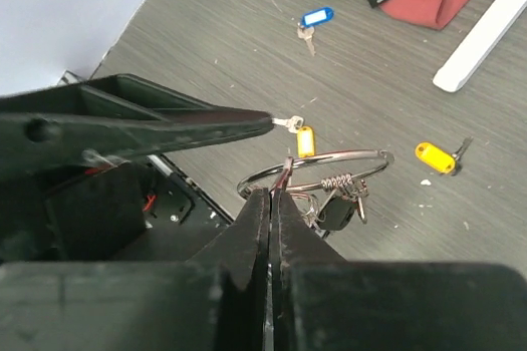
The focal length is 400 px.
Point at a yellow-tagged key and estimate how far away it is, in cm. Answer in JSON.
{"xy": [305, 132], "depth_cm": 53.6}
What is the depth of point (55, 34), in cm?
70.5
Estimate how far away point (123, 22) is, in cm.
77.1
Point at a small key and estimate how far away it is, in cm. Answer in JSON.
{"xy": [305, 32], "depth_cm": 57.7}
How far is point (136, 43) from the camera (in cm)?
71.1
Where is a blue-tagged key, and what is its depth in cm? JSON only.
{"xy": [320, 16], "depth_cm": 57.0}
